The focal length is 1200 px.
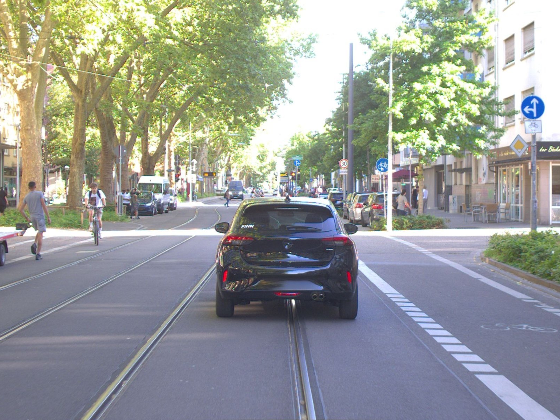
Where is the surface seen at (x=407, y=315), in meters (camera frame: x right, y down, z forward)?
(1.63, 1.34, 15.32)

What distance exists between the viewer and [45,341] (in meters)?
12.2

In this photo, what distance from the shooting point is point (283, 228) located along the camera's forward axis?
44.6 feet

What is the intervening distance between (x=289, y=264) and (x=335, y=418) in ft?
17.6

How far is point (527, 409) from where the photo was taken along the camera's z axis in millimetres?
8839

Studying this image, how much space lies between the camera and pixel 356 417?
8.27m

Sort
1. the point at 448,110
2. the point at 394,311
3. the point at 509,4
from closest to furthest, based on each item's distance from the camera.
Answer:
the point at 394,311
the point at 448,110
the point at 509,4

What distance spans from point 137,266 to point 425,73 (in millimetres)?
26369

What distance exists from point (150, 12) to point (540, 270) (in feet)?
100

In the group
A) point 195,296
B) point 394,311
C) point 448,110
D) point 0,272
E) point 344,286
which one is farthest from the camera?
point 448,110

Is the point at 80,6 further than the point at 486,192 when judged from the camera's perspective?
No

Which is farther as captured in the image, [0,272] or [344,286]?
[0,272]

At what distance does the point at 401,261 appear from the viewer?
26210 millimetres

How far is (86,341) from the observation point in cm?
1202

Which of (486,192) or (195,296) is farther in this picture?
(486,192)

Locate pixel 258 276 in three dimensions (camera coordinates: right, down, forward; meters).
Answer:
(-0.24, 0.74, 13.41)

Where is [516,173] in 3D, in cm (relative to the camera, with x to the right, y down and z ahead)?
(1096, -170, 5550)

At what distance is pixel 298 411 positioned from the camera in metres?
8.39

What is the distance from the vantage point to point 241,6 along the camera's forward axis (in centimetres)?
5702

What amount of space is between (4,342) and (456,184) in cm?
6819

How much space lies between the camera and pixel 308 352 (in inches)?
453

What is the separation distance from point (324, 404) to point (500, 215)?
48.2 metres

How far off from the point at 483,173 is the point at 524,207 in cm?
1156
